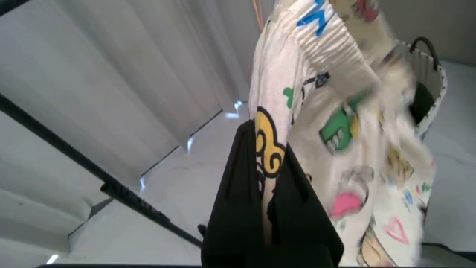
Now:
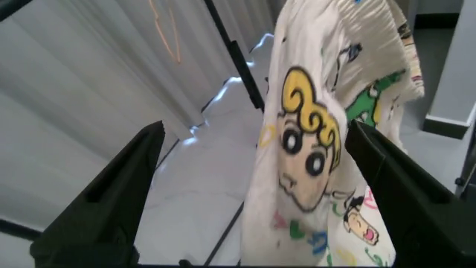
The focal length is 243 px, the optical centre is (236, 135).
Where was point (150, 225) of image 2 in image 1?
[178, 185]
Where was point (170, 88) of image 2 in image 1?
[226, 59]
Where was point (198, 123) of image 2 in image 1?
[244, 100]
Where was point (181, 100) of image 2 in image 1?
[233, 72]
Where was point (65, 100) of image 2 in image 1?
[130, 48]
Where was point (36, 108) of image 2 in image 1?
[104, 50]
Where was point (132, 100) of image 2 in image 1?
[188, 62]
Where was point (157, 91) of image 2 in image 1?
[213, 59]
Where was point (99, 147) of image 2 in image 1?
[149, 100]
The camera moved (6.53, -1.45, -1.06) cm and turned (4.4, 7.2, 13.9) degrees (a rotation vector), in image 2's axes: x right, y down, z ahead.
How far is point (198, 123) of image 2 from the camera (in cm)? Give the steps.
Match in image 1: (244, 100)
Lens distortion: small
Without the rotation = (244, 100) rotated by (-4.4, -7.2, -13.9) degrees = (207, 121)
Shift in x = 207 - 198 = 9 px, too small to triangulate
Depth: about 170.3 cm
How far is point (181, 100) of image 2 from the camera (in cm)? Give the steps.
Match in image 1: (233, 72)
Lens distortion: small
Without the rotation = (233, 72) rotated by (-4.4, -7.2, -13.9) degrees = (190, 97)
Shift in x = 190 - 181 = 9 px, too small to triangulate
Depth: about 154.0 cm
